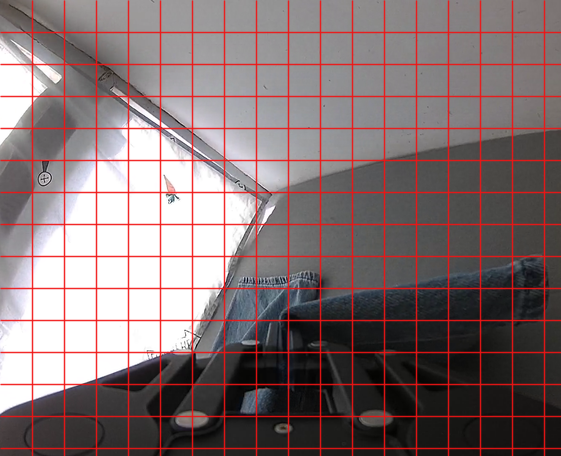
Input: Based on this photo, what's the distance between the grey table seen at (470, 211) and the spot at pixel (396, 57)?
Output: The distance is about 19.2 centimetres.
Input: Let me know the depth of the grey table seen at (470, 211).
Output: The grey table seen at (470, 211) sits about 29.1 centimetres away.
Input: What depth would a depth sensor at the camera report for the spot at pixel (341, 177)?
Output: Somewhere near 53.3 centimetres.
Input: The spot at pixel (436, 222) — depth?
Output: 32.2 centimetres.
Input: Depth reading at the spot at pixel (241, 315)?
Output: About 51.8 centimetres.
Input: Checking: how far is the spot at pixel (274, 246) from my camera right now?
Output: Close to 57.5 centimetres.
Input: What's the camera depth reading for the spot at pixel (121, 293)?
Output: Roughly 49.9 centimetres from the viewpoint.
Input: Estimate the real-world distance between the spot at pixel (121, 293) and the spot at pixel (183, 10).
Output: ~47.1 centimetres
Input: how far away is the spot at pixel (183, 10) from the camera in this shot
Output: Approximately 33.7 centimetres.
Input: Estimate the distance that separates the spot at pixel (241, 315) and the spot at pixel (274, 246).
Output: I'd say 14.2 centimetres.
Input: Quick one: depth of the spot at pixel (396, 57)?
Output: Looks like 30.0 centimetres.
